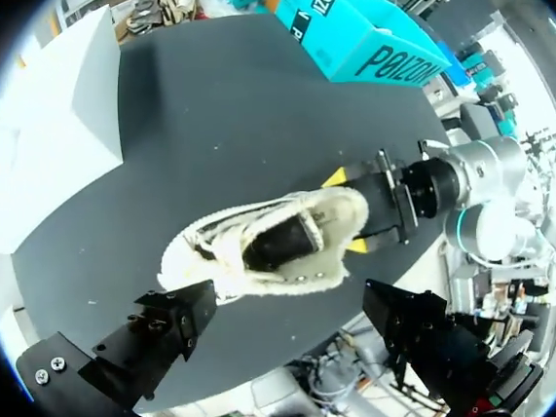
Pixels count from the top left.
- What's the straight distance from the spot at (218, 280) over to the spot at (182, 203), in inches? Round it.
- 5 in
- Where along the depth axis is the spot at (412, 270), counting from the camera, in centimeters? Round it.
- 123 cm
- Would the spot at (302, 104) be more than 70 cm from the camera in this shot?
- no
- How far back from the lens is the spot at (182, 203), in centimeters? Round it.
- 24 cm
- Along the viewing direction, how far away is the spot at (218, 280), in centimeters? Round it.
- 17 cm
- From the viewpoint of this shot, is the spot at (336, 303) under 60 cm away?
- yes
